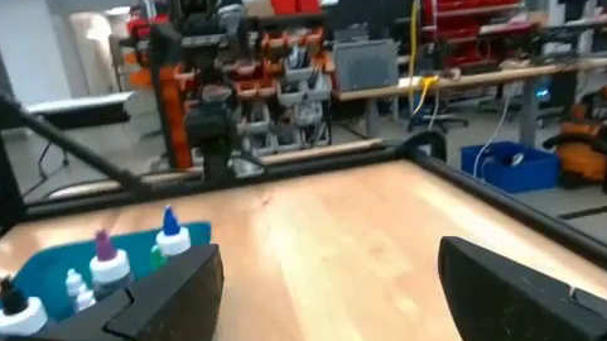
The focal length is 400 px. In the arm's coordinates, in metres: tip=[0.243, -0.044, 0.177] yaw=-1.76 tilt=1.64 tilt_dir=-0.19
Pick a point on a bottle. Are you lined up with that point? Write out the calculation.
Bottle: at (20, 318)
Going straight down, the gripper lands: below the image
Error right in the image ~ -0.194 m
Error up in the image ~ 0.113 m
Image right, in the arm's axes = (cos(yaw), sin(yaw)) = (cos(-1.76), sin(-1.76)) = (-0.188, -0.982)
Image up, in the arm's axes = (-sin(yaw), cos(yaw)) = (0.982, -0.188)
Move = error right * image right + error up * image up = -0.194 * (-0.188, -0.982) + 0.113 * (0.982, -0.188) = (0.147, 0.169) m
Target = tip + move = (0.243, -0.044) + (0.147, 0.169) = (0.390, 0.125) m
Length of the move = sqrt(0.147**2 + 0.169**2) = 0.224 m
Lined up (within 0.02 m)? 0.224 >= 0.02, so no
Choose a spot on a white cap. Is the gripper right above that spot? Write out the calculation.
White cap: at (73, 282)
Going straight down, the gripper lands: below the image
Error right in the image ~ -0.258 m
Error up in the image ~ 0.260 m
Image right, in the arm's axes = (cos(yaw), sin(yaw)) = (cos(-1.76), sin(-1.76)) = (-0.188, -0.982)
Image up, in the arm's axes = (-sin(yaw), cos(yaw)) = (0.982, -0.188)
Move = error right * image right + error up * image up = -0.258 * (-0.188, -0.982) + 0.260 * (0.982, -0.188) = (0.304, 0.204) m
Target = tip + move = (0.243, -0.044) + (0.304, 0.204) = (0.547, 0.160) m
Length of the move = sqrt(0.304**2 + 0.204**2) = 0.366 m
Lined up (within 0.02 m)? 0.366 >= 0.02, so no
